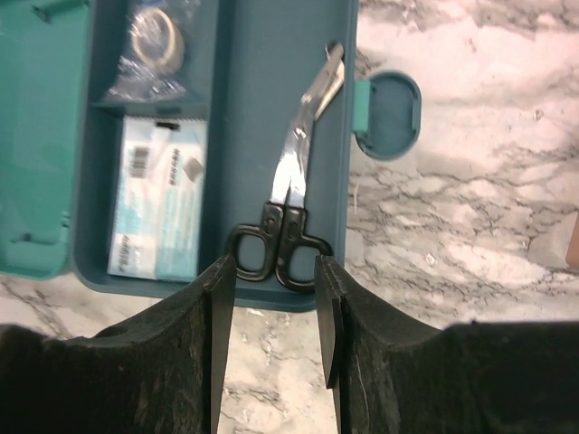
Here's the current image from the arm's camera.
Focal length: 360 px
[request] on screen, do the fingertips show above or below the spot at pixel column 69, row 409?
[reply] The fingertips appear above the spot at pixel column 69, row 409 in the picture.
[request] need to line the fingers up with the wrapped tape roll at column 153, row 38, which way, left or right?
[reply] I'm going with left.
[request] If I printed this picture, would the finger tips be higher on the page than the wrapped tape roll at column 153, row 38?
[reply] No.
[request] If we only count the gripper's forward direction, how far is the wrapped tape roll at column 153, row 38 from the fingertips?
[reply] Approximately 0.140 metres.
